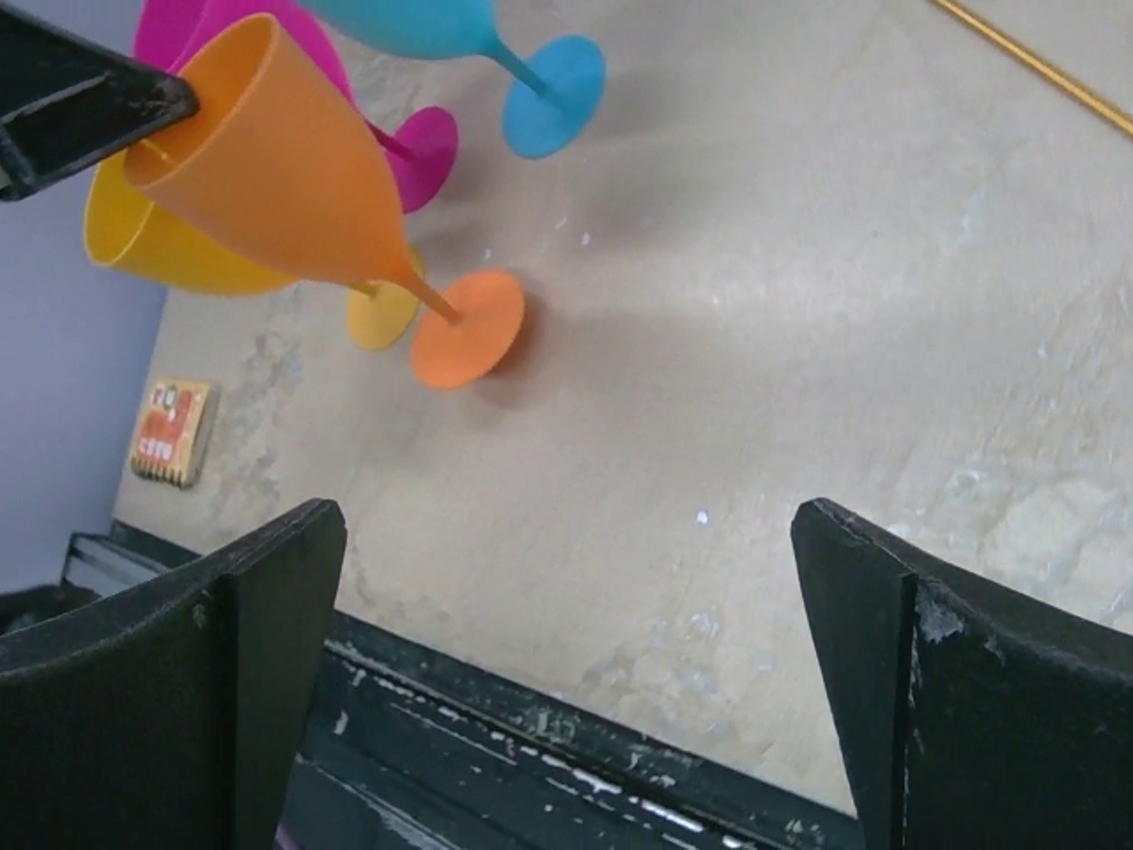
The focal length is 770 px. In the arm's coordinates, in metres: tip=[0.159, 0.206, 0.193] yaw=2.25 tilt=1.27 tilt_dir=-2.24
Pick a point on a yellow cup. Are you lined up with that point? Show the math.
Yellow cup: at (140, 239)
Where the gripper would land if it went straight down: (858, 591)
Error right in the picture ≈ -0.258 m
Error up in the picture ≈ 0.163 m
Picture right, in the arm's axes = (cos(yaw), sin(yaw)) = (cos(2.25), sin(2.25)) = (-0.628, 0.778)
Picture up, in the arm's axes = (-sin(yaw), cos(yaw)) = (-0.778, -0.628)
Move = error right × picture right + error up × picture up = -0.258 × (-0.628, 0.778) + 0.163 × (-0.778, -0.628) = (0.035, -0.303) m
Goal = tip + move = (0.159, 0.206) + (0.035, -0.303) = (0.194, -0.097) m
Length of the move = √(0.035² + (-0.303)²) = 0.305 m
Lined up (within 0.02 m)? 0.305 ≥ 0.02, so no
